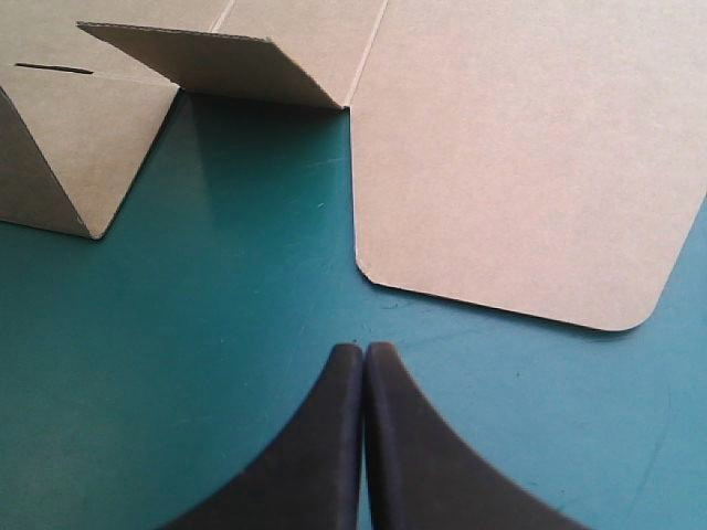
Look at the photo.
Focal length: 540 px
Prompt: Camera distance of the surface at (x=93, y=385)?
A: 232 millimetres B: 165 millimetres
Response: A

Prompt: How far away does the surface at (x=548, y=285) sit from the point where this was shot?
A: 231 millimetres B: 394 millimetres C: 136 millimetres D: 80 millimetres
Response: A

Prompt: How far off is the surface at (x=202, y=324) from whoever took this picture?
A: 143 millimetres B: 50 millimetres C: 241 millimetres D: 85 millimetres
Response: C

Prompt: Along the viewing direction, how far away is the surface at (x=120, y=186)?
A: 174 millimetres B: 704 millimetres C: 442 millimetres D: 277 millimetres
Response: D

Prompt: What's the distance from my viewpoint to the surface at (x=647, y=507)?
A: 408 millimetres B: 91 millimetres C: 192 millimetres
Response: C

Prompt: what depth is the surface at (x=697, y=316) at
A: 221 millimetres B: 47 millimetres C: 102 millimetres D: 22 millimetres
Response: A

